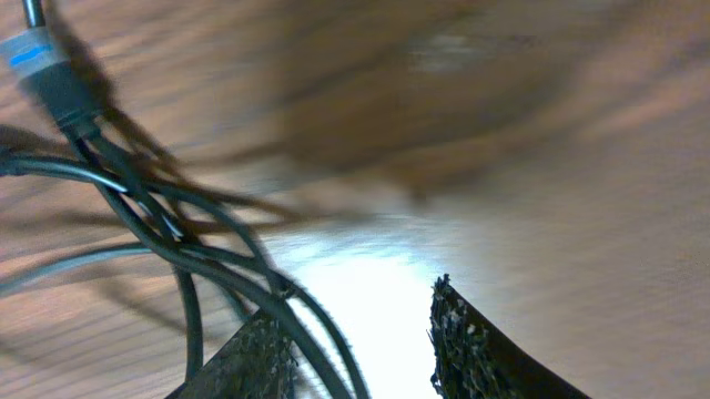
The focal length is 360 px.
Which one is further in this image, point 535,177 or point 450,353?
point 535,177

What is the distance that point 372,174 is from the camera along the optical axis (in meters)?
0.129

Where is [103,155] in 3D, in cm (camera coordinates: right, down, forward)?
(-8.9, -1.5, 12.8)

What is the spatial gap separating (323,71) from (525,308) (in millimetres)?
116

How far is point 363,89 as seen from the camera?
0.122 meters

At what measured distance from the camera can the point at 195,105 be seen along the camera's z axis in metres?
0.126

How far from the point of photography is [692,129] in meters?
0.120

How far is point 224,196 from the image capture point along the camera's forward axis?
5.24 inches

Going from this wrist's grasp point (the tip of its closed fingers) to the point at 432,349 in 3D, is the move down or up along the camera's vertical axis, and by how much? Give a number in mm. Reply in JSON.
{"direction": "down", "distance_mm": 26}

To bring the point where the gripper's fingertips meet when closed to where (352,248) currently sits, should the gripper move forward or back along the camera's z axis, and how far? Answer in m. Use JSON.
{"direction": "forward", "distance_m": 0.041}

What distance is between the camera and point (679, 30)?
114mm

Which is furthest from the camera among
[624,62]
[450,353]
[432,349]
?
[432,349]

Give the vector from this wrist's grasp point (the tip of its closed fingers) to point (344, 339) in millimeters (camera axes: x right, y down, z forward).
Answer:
(-3, 22, 50)

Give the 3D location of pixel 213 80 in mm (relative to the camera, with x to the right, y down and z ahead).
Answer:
(-48, -41, 124)

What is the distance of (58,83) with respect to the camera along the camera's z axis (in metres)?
0.120

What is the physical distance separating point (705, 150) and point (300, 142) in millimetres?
139

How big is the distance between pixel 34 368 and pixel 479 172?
202 mm

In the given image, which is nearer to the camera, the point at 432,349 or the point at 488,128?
the point at 488,128

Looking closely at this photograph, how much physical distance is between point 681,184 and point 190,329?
0.624 feet

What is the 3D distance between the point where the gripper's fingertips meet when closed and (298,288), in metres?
0.050

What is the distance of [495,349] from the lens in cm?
6.6

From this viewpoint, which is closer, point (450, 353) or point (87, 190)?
point (450, 353)

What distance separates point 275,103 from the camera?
0.125 metres

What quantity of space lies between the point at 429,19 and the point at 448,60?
0.047 feet

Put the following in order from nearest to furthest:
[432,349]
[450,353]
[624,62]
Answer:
[450,353]
[624,62]
[432,349]

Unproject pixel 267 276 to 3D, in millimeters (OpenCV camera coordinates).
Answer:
(-32, 30, 137)
